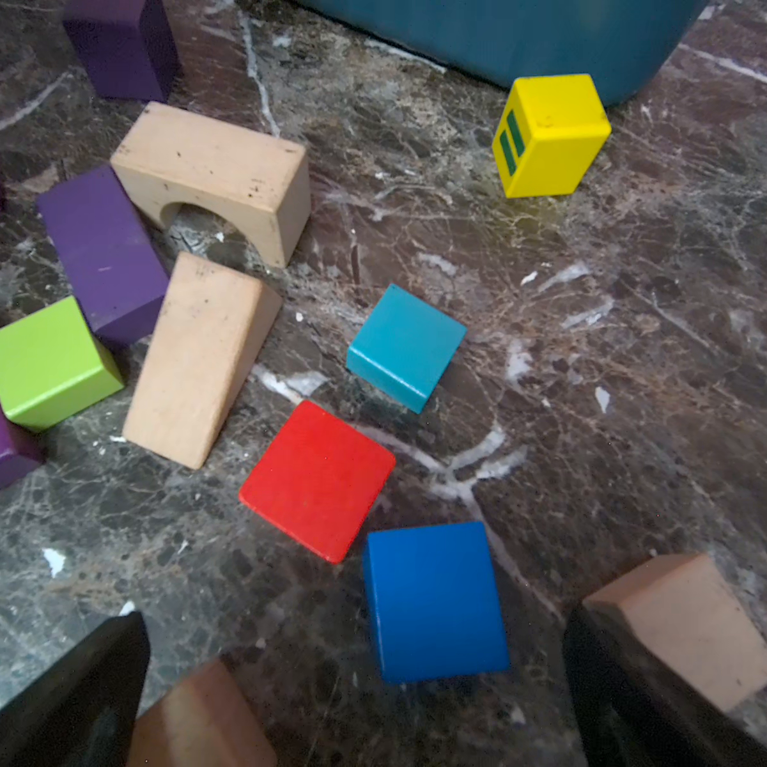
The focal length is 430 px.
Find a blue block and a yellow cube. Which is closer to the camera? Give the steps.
Blue block: pixel (428, 573), depth ~ 10.1 cm
Yellow cube: pixel (552, 131), depth ~ 15.3 cm
Comparison: 10.1 < 15.3
Closer to the camera: blue block
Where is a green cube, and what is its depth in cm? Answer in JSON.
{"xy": [53, 371], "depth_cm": 13.2}
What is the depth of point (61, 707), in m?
0.069
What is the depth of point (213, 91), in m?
0.197
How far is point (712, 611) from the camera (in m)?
0.109
